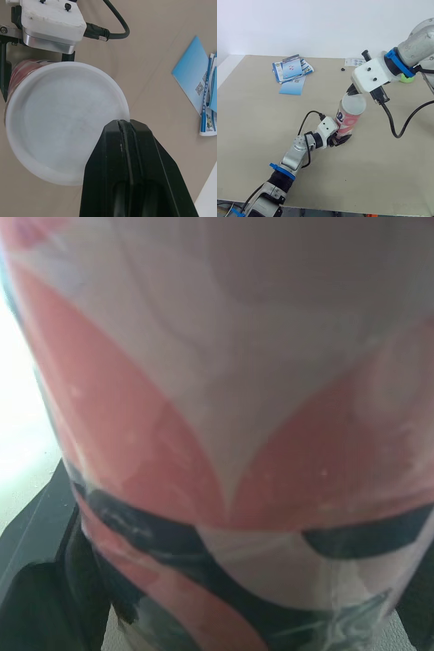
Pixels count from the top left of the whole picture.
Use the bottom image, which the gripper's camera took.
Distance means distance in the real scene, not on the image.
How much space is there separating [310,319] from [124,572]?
0.04 metres

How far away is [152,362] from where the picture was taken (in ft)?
0.15

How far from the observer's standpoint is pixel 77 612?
0.208 ft

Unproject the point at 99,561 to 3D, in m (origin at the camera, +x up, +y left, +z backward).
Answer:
(-0.021, 0.019, -0.064)

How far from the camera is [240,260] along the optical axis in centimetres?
3.9

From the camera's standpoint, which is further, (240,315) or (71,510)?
(71,510)

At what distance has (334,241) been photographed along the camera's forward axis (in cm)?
3.8

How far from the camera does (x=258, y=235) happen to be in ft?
0.12

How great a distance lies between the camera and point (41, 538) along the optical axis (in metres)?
0.06

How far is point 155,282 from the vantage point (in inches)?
1.66

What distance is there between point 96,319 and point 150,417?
0.01m

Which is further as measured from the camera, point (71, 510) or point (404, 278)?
point (71, 510)

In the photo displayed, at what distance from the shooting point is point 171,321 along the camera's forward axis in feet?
0.14

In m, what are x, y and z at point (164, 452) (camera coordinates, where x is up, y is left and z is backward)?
(-0.002, 0.007, -0.051)

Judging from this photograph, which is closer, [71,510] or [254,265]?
[254,265]

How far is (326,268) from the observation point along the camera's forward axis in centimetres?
4.0

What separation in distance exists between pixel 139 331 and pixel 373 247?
26 mm

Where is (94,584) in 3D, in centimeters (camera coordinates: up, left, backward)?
(-2.5, 2.1, -6.6)

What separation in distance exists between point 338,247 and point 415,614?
6.2 centimetres

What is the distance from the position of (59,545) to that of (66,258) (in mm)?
40

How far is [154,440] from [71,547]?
0.94 inches
